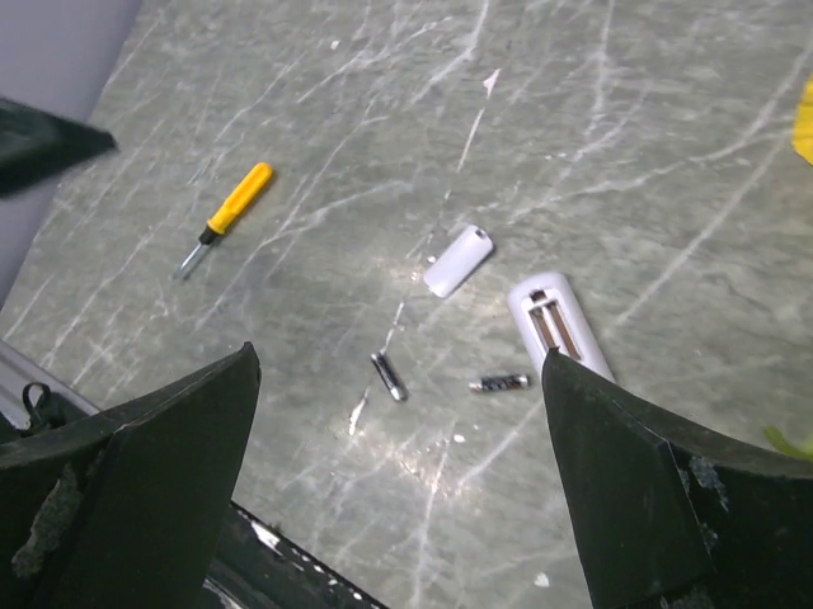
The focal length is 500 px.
[INFO] fingertip distance (the yellow tool handle @ [261, 174]): 0.388 m
